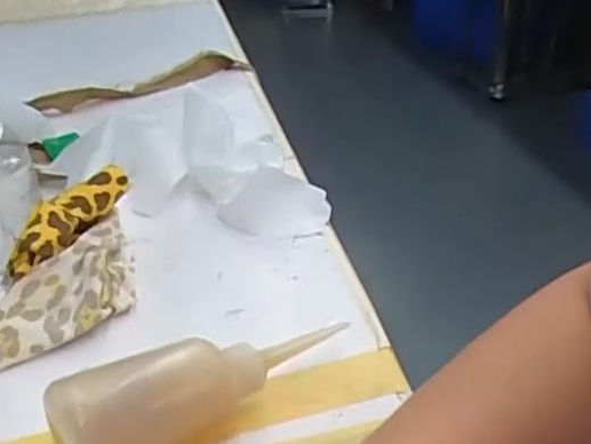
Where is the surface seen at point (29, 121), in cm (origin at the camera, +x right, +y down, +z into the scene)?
(-29.6, -11.1, 78.6)

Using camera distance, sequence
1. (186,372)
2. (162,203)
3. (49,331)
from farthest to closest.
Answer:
(162,203), (49,331), (186,372)

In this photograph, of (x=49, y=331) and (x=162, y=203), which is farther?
(x=162, y=203)

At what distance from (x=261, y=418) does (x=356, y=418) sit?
0.054 metres

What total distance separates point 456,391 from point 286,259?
25.8cm

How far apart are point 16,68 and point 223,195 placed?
1.094m

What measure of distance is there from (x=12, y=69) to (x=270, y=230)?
114.4cm

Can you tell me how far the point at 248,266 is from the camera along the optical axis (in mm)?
544

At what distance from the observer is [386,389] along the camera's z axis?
16.79 inches

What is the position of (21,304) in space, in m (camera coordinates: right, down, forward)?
(-0.189, 0.057, 0.487)

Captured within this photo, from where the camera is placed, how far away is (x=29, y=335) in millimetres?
475

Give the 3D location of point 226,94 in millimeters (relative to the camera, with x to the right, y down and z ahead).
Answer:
(-82, -152, 851)

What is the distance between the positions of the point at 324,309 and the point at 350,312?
0.067 feet

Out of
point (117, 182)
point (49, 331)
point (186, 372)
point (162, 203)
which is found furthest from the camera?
point (162, 203)

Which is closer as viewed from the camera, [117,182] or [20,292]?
[20,292]

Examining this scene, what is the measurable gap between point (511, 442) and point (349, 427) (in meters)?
0.114

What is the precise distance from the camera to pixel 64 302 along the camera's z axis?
19.32 inches

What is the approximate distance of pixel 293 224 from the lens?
1.941 ft

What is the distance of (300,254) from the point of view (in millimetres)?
560

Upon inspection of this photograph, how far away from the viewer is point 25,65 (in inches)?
59.44

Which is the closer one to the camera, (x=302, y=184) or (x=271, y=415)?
(x=271, y=415)

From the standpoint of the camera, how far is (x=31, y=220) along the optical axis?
0.511m

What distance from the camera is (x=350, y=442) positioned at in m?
0.391
